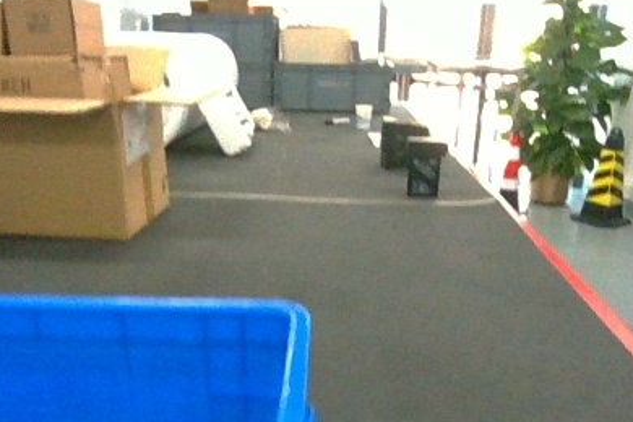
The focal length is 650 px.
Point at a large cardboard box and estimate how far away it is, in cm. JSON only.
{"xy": [44, 23], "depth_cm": 109.6}
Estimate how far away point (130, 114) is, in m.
1.149
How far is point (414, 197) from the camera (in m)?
1.527
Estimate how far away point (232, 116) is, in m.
1.944
